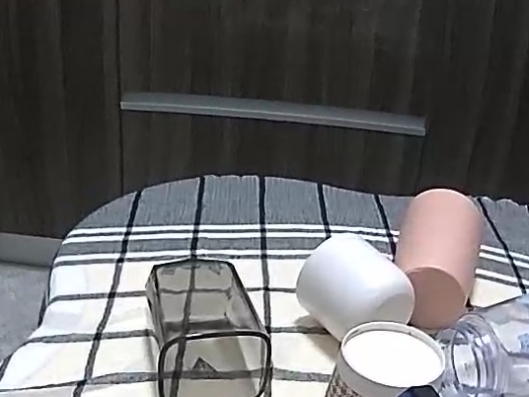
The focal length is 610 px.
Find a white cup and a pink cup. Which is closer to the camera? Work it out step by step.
White cup: pixel (349, 285), depth ~ 39.4 cm
Pink cup: pixel (443, 227), depth ~ 44.8 cm
Depths: 39.4 < 44.8
Answer: white cup
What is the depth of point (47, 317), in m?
0.444
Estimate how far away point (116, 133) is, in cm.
120.2
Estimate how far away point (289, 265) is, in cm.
51.7
